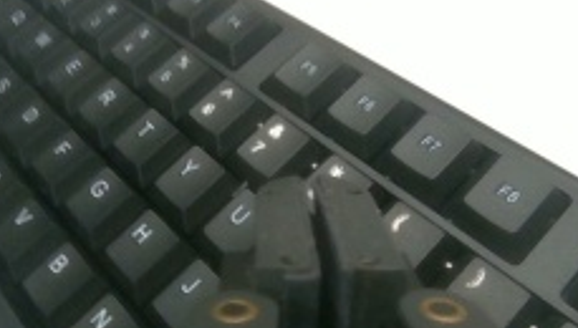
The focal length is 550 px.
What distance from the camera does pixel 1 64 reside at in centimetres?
16.7

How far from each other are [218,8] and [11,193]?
3.06 inches

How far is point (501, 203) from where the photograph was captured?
112 millimetres

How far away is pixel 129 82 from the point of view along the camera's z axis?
156 mm

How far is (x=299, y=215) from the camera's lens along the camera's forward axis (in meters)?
0.086

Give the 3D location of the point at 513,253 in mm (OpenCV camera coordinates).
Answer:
(44, 18, 109)

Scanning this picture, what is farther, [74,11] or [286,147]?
[74,11]

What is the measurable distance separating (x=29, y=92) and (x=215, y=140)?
0.214ft

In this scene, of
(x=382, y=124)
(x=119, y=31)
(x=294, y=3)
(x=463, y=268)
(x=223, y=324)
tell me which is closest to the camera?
(x=223, y=324)

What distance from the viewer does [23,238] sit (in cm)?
13.0

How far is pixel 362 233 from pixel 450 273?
0.120 ft

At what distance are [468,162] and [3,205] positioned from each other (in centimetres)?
11.4

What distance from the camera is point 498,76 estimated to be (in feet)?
0.519

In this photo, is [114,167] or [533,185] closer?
[533,185]

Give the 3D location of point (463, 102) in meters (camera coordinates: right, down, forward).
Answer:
(0.048, -0.017, 0.155)

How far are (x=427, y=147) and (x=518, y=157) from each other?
0.061ft

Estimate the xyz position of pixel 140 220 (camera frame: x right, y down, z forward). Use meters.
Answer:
(-0.035, 0.013, 0.126)

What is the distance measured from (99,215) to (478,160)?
8.7 centimetres

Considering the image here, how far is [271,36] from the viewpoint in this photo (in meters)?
0.154

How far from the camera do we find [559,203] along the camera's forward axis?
0.368ft

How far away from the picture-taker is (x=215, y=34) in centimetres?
15.3

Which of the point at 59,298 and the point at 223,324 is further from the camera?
the point at 59,298

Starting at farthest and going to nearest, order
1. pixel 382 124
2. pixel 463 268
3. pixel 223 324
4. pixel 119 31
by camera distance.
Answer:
pixel 119 31 > pixel 382 124 > pixel 463 268 > pixel 223 324
